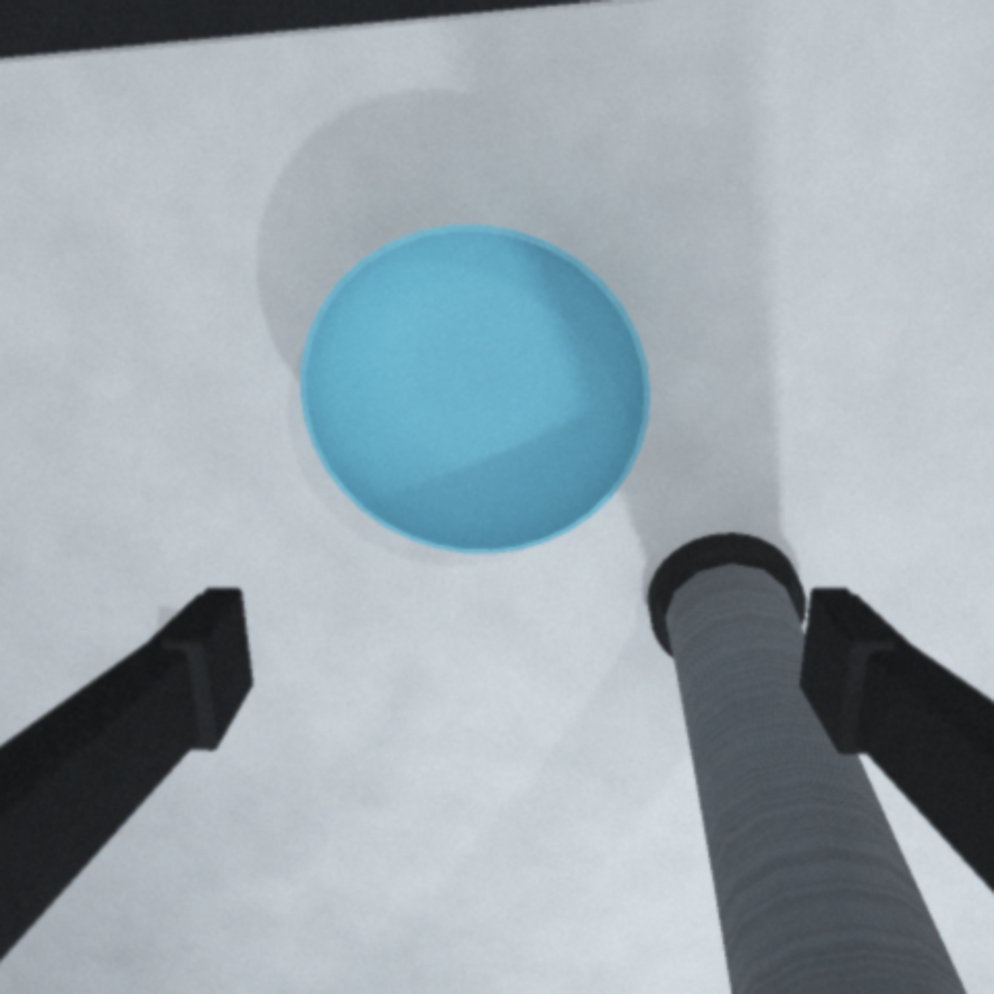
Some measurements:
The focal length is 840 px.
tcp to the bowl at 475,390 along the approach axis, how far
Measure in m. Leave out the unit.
0.304

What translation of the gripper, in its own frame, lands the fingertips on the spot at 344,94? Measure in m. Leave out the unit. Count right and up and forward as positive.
-0.083, +0.126, +0.287

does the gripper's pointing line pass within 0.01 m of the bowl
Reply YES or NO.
NO

